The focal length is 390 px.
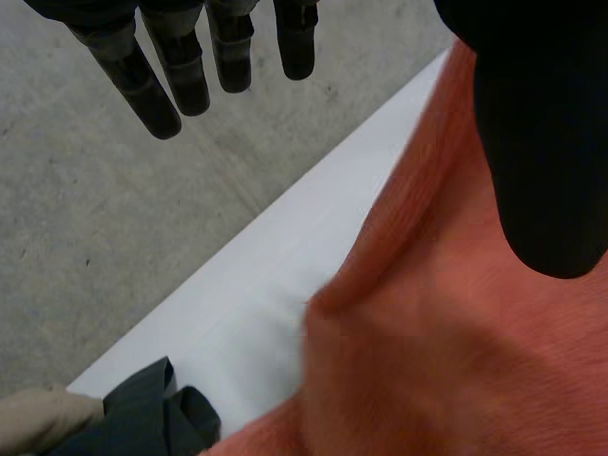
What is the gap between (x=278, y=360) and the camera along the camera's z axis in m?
0.279

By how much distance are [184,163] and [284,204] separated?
14.4cm

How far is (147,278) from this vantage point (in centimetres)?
51.2

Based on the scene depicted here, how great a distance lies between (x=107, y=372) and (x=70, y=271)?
5.06 inches

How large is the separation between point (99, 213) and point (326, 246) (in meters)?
0.292

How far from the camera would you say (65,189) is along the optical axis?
457 mm

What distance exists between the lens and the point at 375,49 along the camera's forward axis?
652 millimetres

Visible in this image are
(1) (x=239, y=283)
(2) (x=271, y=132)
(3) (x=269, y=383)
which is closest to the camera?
(3) (x=269, y=383)

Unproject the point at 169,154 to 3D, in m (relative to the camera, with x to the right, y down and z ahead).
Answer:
(-0.175, -0.096, 0.511)

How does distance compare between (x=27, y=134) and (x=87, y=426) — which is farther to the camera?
(x=27, y=134)

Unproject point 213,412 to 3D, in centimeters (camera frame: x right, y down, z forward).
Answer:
(-6.1, 12.4, 26.2)

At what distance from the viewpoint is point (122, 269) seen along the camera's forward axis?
0.496m

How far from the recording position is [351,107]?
0.640 metres

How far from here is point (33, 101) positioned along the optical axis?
0.434 m

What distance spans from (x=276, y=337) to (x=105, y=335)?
303mm

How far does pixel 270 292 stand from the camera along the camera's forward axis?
14.30 inches

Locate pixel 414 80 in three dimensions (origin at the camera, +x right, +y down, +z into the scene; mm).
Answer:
(192, -256, 677)

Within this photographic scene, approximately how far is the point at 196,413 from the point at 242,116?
1.331 ft

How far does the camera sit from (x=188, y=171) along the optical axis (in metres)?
0.525

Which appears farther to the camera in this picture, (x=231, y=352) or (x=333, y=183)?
(x=333, y=183)

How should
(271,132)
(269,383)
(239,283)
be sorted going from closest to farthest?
(269,383), (239,283), (271,132)

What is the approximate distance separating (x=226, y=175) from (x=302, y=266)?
0.782 feet

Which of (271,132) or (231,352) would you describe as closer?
(231,352)
